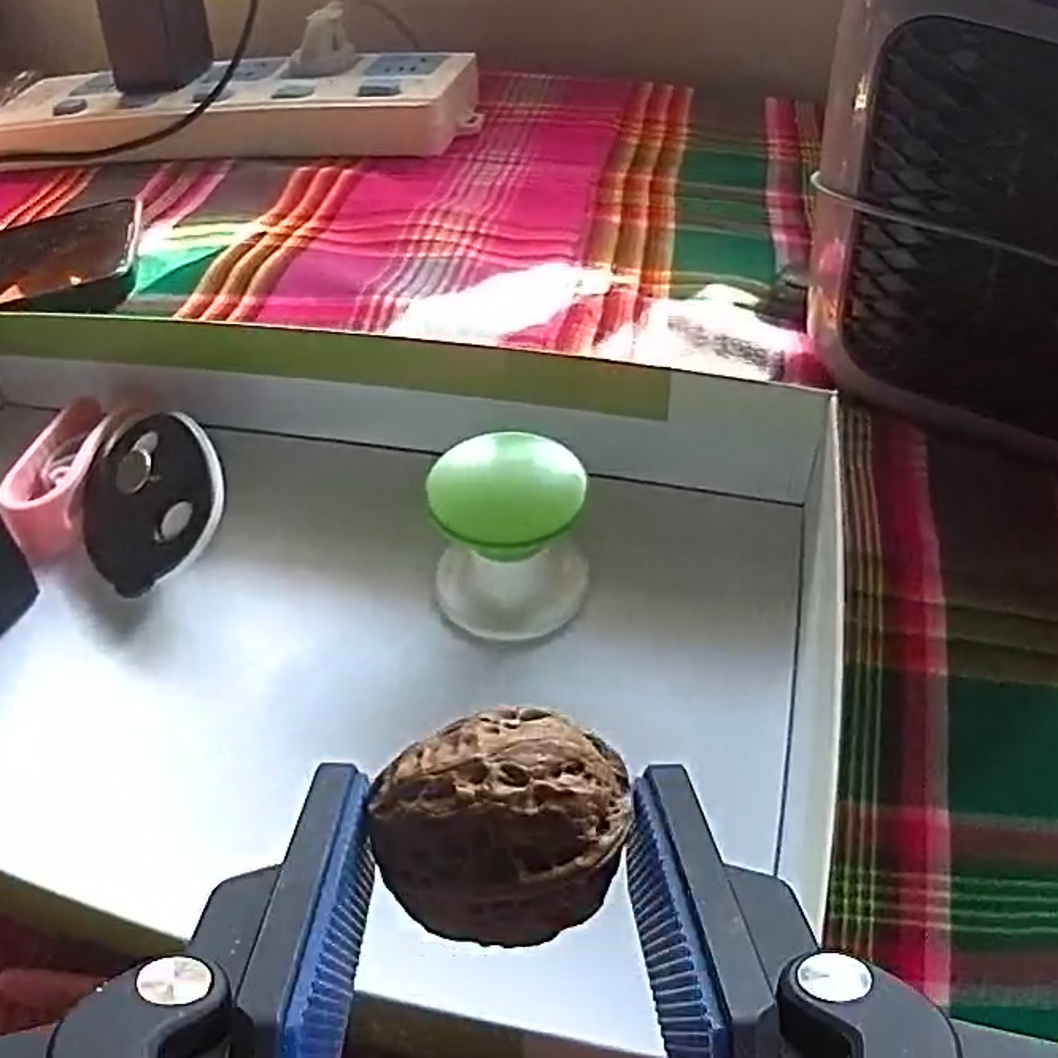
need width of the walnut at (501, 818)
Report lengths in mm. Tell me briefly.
29 mm wide.
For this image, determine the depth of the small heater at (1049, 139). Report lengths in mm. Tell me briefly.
Close to 180 mm.
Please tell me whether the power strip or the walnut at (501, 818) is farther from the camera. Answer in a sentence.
The power strip is farther.
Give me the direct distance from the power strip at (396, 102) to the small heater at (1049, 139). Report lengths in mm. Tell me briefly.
About 271 mm.
